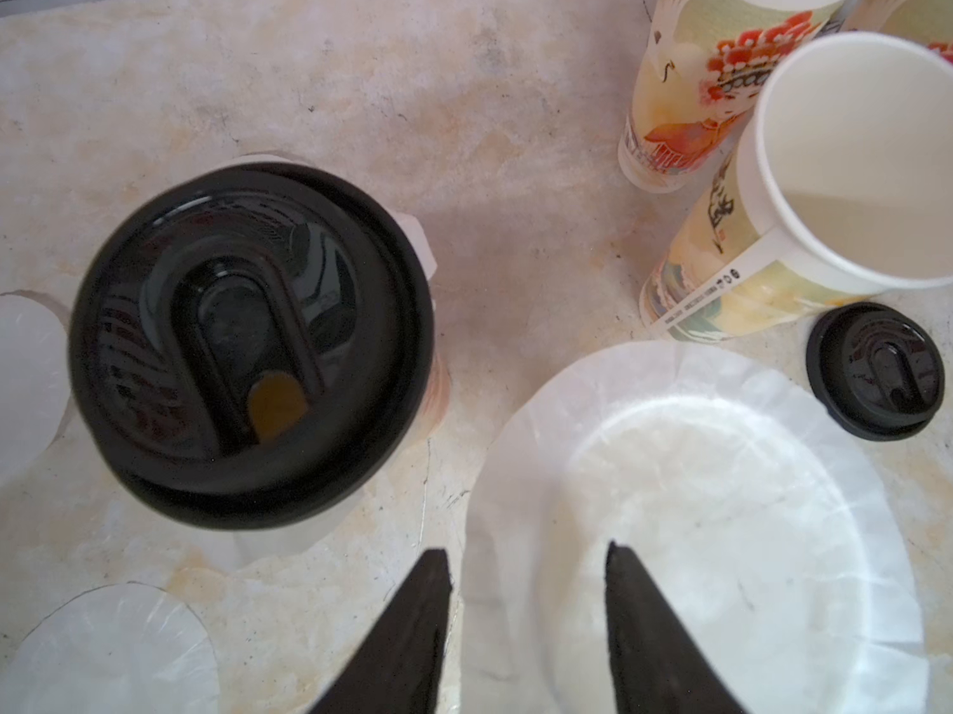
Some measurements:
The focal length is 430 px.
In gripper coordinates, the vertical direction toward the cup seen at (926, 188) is up.
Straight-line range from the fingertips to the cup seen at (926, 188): 19.8 cm.
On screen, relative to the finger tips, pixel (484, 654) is lower.
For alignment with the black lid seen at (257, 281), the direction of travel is left.
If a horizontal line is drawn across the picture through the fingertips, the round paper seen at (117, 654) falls below it.
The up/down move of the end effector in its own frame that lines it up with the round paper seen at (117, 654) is 17.3 cm down.
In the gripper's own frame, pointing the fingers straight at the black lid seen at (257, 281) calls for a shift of 6.2 cm left and 5.2 cm up.
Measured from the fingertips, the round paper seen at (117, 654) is 29.6 cm away.
